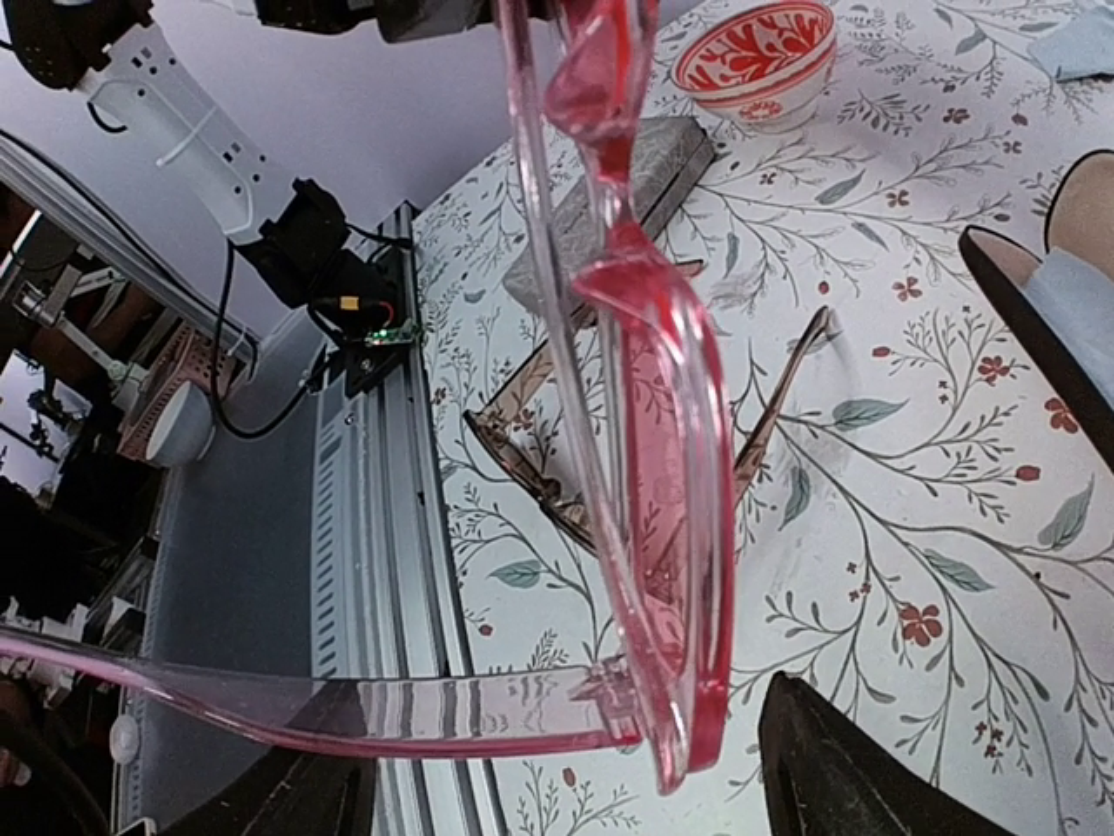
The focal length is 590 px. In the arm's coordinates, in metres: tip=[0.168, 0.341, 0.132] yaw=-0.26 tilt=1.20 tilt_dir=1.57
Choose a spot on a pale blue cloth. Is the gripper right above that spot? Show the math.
Pale blue cloth: pixel (1069, 291)
Spot straight below the gripper: (773, 751)
Gap right in the picture ≈ 0.162 m
Gap up in the picture ≈ 0.119 m
Picture right, in the arm's axes = (cos(yaw), sin(yaw)) = (cos(-0.26), sin(-0.26)) = (0.966, -0.257)
Picture up, in the arm's axes = (-sin(yaw), cos(yaw)) = (0.257, 0.966)
Move = gap right × picture right + gap up × picture up = 0.162 × (0.966, -0.257) + 0.119 × (0.257, 0.966) = (0.187, 0.073) m
New position = tip + move = (0.168, 0.341) + (0.187, 0.073) = (0.355, 0.414) m
Distance to move = √(0.187² + 0.073²) = 0.201 m
Lined up (within 0.02 m)? 0.201 ≥ 0.02, so no
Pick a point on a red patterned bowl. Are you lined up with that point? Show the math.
Red patterned bowl: pixel (768, 44)
Spot straight below the gripper: (773, 751)
Gap right in the picture ≈ 0.125 m
Gap up in the picture ≈ 0.395 m
Picture right, in the arm's axes = (cos(yaw), sin(yaw)) = (cos(-0.26), sin(-0.26)) = (0.966, -0.257)
Picture up, in the arm's axes = (-sin(yaw), cos(yaw)) = (0.257, 0.966)
Move = gap right × picture right + gap up × picture up = 0.125 × (0.966, -0.257) + 0.395 × (0.257, 0.966) = (0.222, 0.349) m
New position = tip + move = (0.168, 0.341) + (0.222, 0.349) = (0.390, 0.690) m
Distance to move = √(0.222² + 0.349²) = 0.414 m
Lined up (within 0.02 m)? 0.414 ≥ 0.02, so no
